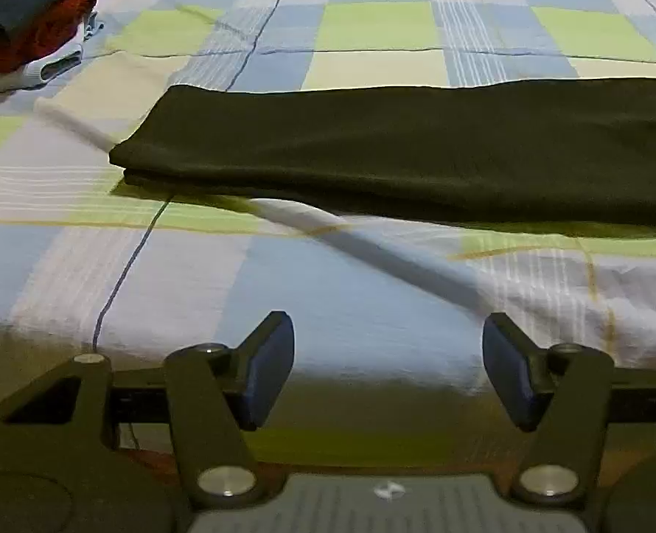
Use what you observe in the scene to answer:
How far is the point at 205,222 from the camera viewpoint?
380 millimetres

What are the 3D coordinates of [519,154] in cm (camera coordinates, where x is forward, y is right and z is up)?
(39.3, 14.3, 8.2)

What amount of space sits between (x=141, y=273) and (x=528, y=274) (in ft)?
0.79

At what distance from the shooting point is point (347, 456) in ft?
1.04

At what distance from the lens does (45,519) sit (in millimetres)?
56

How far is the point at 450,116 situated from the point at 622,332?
23.4cm

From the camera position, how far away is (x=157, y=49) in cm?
63.7

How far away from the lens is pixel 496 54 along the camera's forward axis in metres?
0.57

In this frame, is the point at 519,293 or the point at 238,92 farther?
the point at 238,92

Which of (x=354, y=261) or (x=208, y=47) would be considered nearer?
(x=354, y=261)

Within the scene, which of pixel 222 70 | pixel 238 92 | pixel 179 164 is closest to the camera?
pixel 179 164

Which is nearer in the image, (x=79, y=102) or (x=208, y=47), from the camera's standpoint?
(x=79, y=102)

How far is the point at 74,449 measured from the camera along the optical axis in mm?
69

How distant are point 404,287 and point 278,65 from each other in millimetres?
349

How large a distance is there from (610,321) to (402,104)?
10.24 inches

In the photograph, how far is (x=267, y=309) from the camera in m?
0.33

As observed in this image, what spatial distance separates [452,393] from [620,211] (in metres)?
0.17

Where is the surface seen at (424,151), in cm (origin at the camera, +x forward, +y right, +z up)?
(40.7, 7.2, 8.6)

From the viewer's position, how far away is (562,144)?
1.305 feet

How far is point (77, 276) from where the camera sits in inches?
13.61

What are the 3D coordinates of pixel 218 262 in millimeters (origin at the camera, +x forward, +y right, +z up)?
(352, -70, 2)

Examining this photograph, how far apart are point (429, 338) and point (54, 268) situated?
0.818 ft

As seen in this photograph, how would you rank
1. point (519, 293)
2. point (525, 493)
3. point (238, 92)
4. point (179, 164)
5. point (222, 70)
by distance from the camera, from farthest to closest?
point (222, 70)
point (238, 92)
point (179, 164)
point (519, 293)
point (525, 493)
